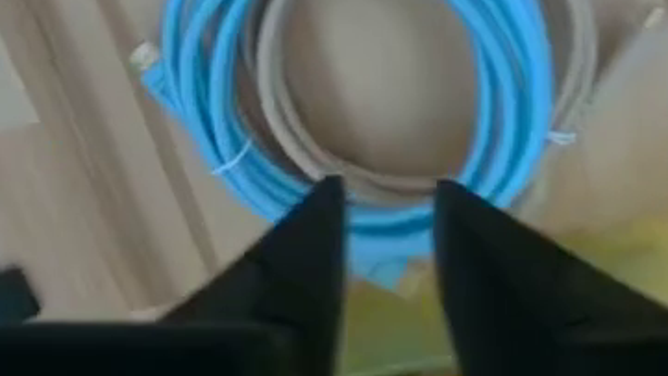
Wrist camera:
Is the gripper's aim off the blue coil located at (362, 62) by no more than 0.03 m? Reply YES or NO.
YES

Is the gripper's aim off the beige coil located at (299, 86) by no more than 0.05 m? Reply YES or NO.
YES

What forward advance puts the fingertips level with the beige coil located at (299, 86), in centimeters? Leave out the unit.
14.2

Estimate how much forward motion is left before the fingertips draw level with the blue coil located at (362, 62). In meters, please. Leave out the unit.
0.143

